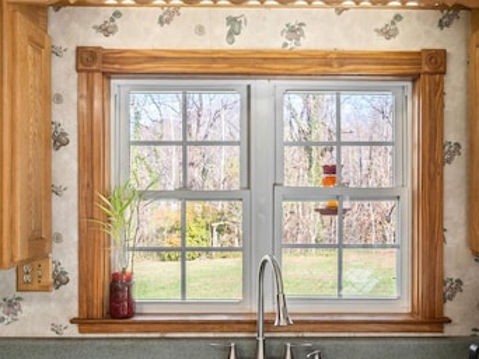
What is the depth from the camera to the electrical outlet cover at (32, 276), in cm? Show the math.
Opposite edges: (16, 274), (52, 274)
True size parallel to the image plane ≈ 13.2 cm
Size in pixels = 52 - 16 = 36 px
Focal length ≈ 640 px
Distance from the camera = focal length * true size / size in pixels = 640 * 13.2 / 36 = 234.7 cm
